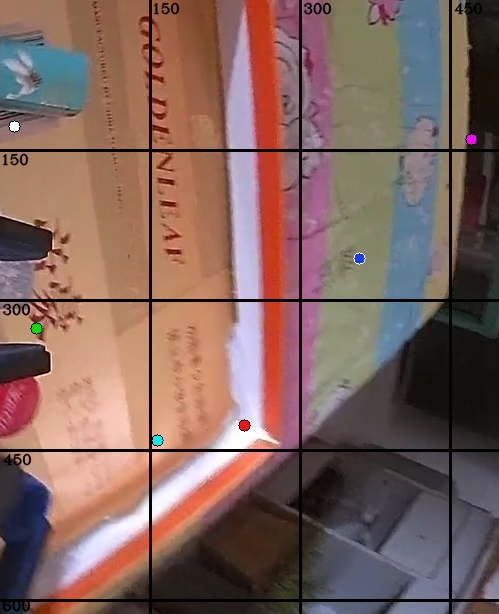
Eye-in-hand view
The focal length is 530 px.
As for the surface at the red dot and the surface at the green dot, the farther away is the surface at the red dot.
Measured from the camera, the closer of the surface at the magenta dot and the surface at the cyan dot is the surface at the cyan dot.
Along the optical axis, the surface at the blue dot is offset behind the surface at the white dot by 26 cm.
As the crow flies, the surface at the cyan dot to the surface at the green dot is 11 cm.
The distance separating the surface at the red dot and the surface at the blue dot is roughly 18 cm.
